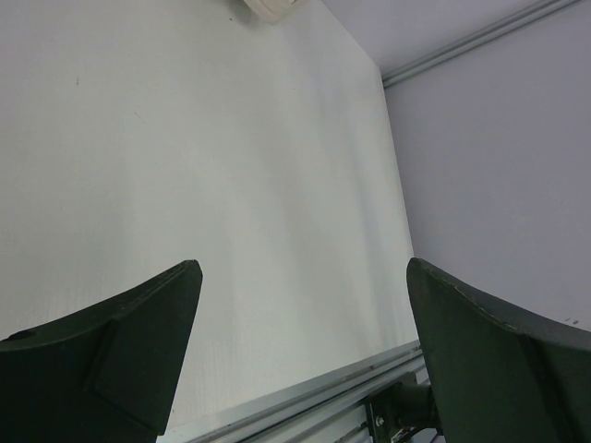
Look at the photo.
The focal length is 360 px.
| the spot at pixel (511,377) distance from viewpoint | 0.07 m |
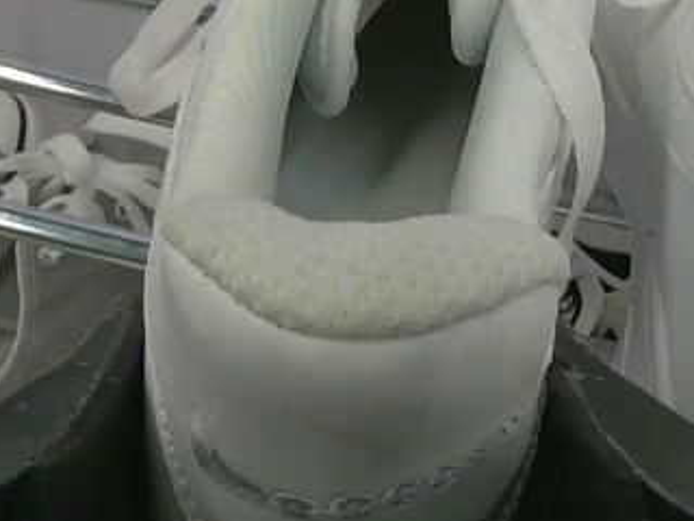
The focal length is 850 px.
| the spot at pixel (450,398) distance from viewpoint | 0.09 m |
